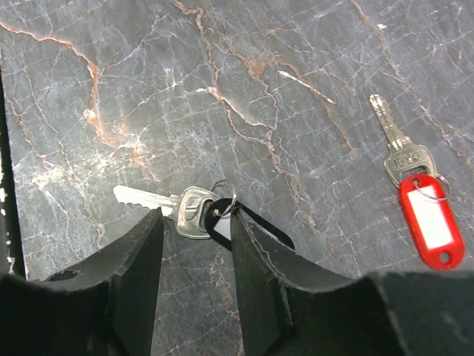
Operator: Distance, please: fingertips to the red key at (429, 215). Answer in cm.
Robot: roughly 11.5 cm
